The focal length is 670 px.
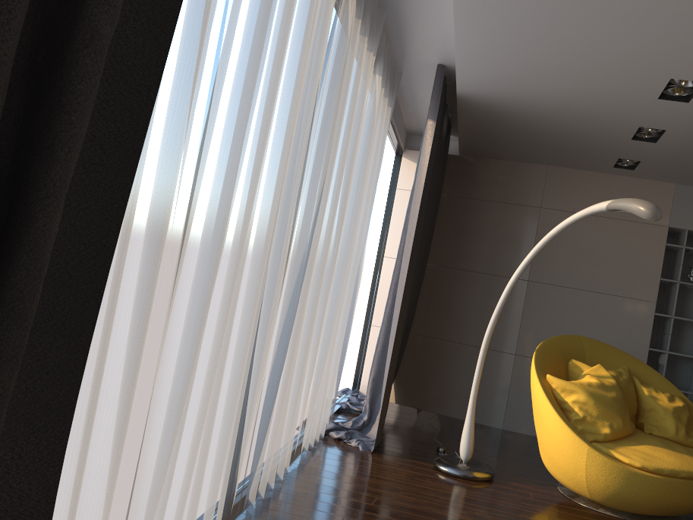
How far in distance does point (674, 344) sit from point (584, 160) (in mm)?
1986

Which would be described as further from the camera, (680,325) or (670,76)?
(680,325)

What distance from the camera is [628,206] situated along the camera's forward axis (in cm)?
325

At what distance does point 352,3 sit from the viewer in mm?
3112

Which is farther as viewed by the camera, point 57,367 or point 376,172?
point 376,172

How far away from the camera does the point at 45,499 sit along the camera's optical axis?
1082 mm

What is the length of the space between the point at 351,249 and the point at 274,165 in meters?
1.74

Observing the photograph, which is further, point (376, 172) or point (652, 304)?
point (652, 304)

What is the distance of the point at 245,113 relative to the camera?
1987 mm

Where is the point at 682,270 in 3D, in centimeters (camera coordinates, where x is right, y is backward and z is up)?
(319, -606, -10)

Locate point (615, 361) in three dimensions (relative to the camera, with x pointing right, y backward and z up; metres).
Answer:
(1.97, -4.72, -0.75)

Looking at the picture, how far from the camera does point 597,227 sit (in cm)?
595

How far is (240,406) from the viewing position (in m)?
2.58

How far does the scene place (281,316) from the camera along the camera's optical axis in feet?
9.87

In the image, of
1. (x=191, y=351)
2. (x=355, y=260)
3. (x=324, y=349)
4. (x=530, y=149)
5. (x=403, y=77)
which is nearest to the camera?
(x=191, y=351)

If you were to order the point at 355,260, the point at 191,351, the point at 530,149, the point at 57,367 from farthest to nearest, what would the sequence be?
the point at 530,149, the point at 355,260, the point at 191,351, the point at 57,367

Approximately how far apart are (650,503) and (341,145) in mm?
2638

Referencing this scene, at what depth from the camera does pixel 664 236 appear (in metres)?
5.79

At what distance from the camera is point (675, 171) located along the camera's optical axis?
539 centimetres

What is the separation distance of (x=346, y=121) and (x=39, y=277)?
2741mm

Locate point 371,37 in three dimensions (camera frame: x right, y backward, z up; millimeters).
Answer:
(144, -3771, 1255)

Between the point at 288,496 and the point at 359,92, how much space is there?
7.15 feet

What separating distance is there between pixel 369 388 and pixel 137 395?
3.23 metres
